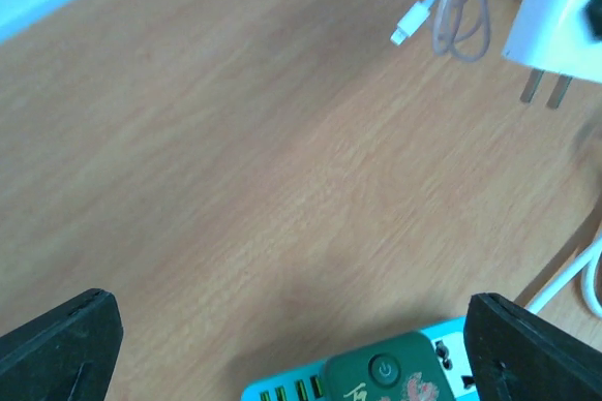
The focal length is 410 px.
Please give the three-axis offset from the jaws to the blue power strip.
1: left by 0.2 centimetres, up by 15.3 centimetres, forward by 8.5 centimetres
2: left by 0.2 centimetres, down by 15.3 centimetres, forward by 8.5 centimetres
2: left by 0.2 centimetres, down by 15.3 centimetres, forward by 8.5 centimetres
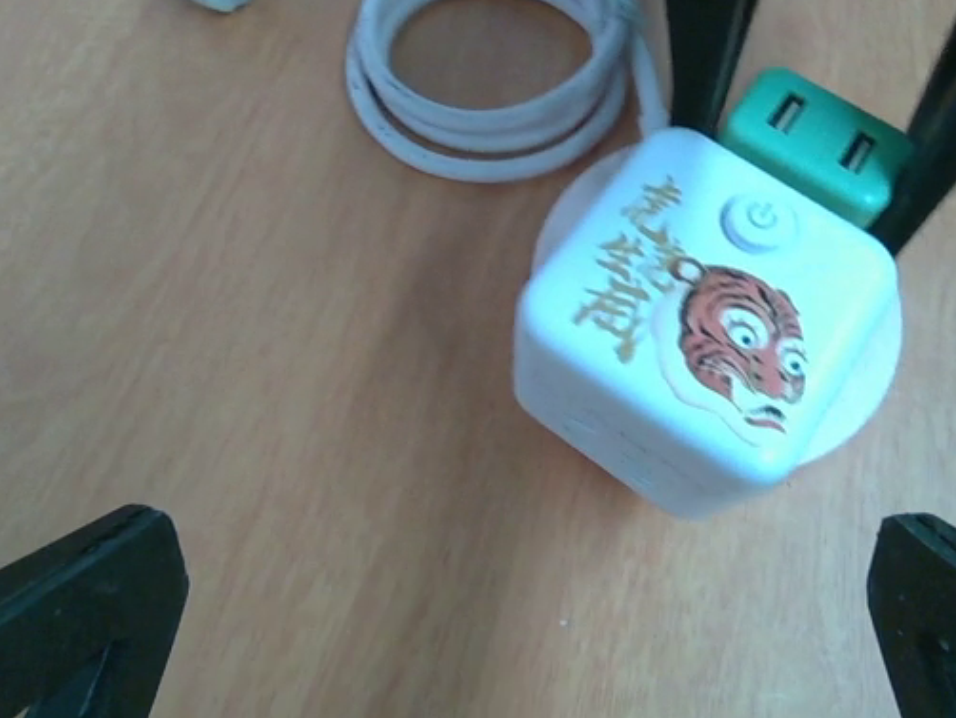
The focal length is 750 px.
Please give the three-axis offset from the jaws to the green adapter plug.
1: right by 5.7 centimetres, down by 3.2 centimetres, forward by 9.6 centimetres
2: left by 5.7 centimetres, down by 3.2 centimetres, forward by 9.6 centimetres
3: right by 5.7 centimetres, up by 3.2 centimetres, forward by 9.6 centimetres
4: left by 5.7 centimetres, up by 3.2 centimetres, forward by 9.6 centimetres
3: right by 5.7 centimetres, up by 3.2 centimetres, forward by 9.6 centimetres
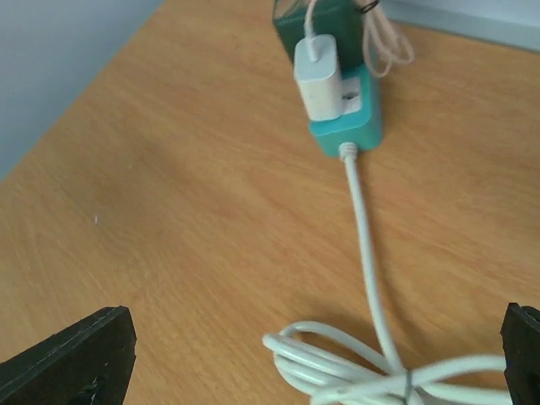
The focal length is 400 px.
Please give the three-axis offset from the jaws to the white plug.
1: right by 0.0 centimetres, down by 2.1 centimetres, forward by 19.4 centimetres
2: right by 0.0 centimetres, up by 2.1 centimetres, forward by 19.4 centimetres
2: right by 0.0 centimetres, up by 2.1 centimetres, forward by 19.4 centimetres
